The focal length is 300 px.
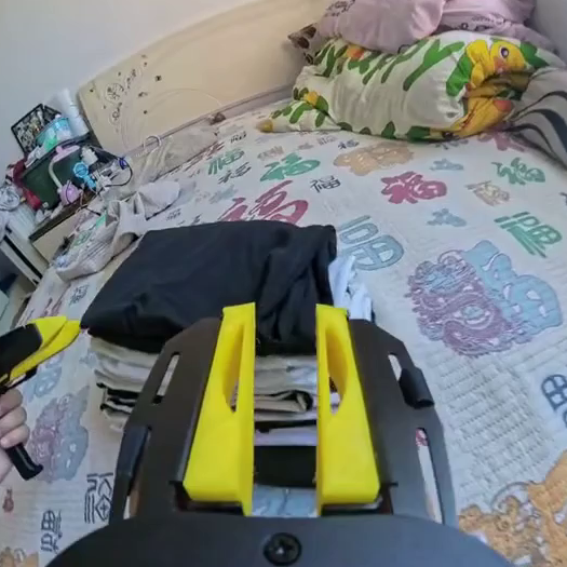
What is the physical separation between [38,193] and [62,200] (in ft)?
0.814

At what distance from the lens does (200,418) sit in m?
0.071

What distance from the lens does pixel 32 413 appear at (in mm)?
448

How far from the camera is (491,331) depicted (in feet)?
0.981

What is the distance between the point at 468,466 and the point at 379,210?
0.428 metres

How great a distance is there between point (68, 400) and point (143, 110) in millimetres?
1769

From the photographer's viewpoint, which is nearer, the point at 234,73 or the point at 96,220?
the point at 96,220

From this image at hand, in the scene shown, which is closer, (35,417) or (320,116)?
(35,417)

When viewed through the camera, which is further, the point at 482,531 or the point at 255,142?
the point at 255,142

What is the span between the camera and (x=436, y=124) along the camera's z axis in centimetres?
60.8

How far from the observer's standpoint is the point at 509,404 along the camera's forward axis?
238 millimetres

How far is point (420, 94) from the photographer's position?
1.967 ft

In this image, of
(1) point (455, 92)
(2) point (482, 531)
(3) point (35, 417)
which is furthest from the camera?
(1) point (455, 92)

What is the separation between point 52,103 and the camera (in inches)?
56.46

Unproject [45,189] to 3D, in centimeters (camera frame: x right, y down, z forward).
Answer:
(-145.7, -61.4, 150.4)

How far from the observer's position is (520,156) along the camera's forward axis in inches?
21.03

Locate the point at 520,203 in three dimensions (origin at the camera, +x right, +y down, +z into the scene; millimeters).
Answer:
(410, -149, 430)

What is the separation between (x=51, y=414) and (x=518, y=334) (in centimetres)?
73.9

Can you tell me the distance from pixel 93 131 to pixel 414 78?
1.889 metres

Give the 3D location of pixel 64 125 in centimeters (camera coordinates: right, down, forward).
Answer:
(-131.9, -98.9, 144.0)

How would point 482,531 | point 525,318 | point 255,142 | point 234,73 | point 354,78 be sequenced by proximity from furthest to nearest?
point 234,73, point 255,142, point 354,78, point 525,318, point 482,531

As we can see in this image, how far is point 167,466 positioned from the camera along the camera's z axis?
0.059 m

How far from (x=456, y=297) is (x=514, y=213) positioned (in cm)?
22.9
